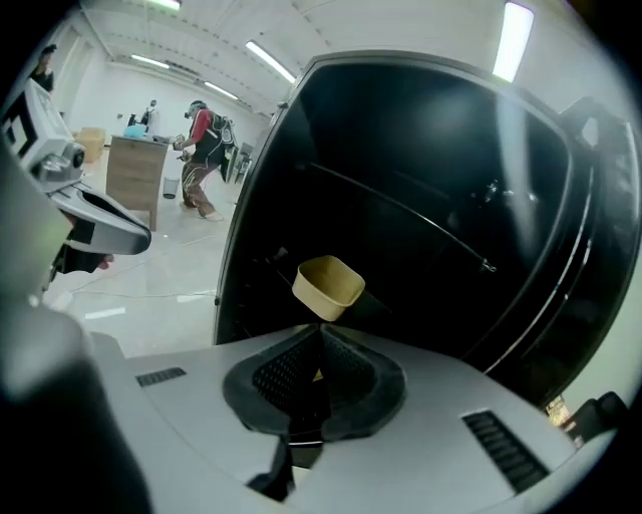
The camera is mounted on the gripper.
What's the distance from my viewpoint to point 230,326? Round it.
36 centimeters
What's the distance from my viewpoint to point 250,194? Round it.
21 centimeters
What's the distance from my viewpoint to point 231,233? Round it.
24 centimeters
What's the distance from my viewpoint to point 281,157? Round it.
20 centimeters
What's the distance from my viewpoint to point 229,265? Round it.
26 centimeters
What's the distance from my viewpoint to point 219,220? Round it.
162 centimeters
